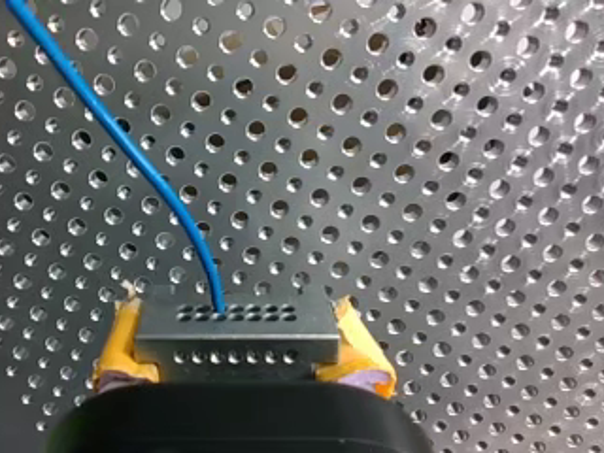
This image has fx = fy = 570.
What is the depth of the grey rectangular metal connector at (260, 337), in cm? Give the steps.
True size ≈ 4.0 cm
Edge pixels: (136, 337), (338, 337)
Apparent size = 338 − 136 = 202 px
Distance = focal length × true size ÷ apparent size = 570 × 4.0 ÷ 202 = 11.3 cm
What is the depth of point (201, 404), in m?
0.083
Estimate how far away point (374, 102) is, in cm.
25.5
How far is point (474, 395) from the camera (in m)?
0.313
